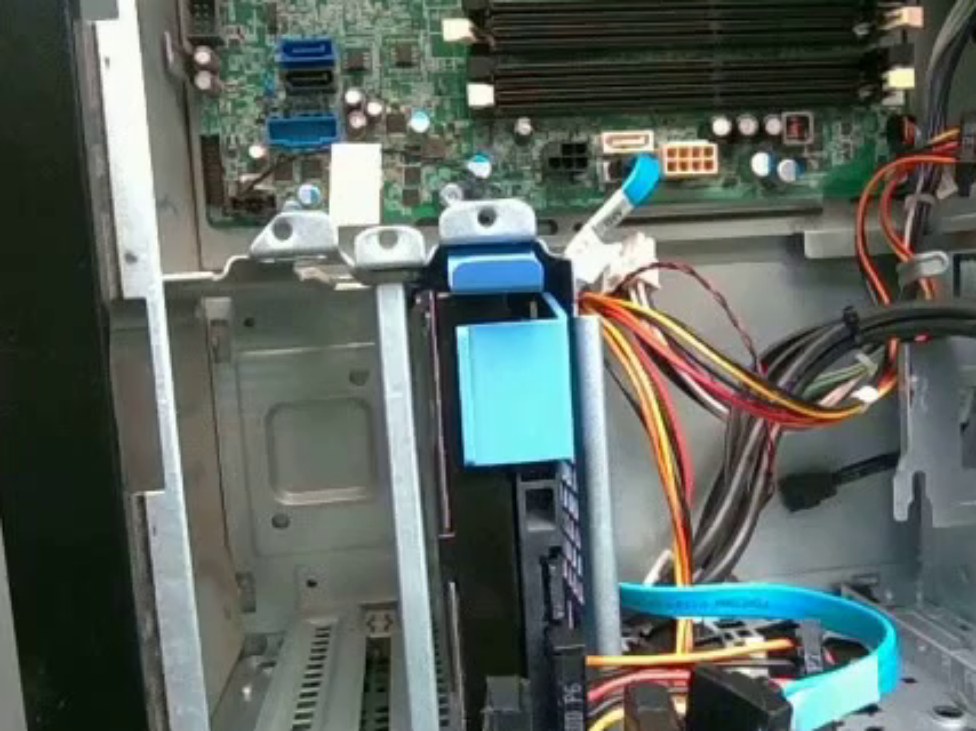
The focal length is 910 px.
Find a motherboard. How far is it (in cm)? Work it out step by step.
Location: (444, 10)
Endpoints: (184, 20), (901, 20)
Size in the image = 901 - 184 = 717 px
Actual size ≈ 23.1 cm
Depth = focal length × actual size / size in the image = 910 × 23.1 / 717 = 29.3 cm
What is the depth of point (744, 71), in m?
0.302
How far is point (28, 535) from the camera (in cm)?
14.0
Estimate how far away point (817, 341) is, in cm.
28.1
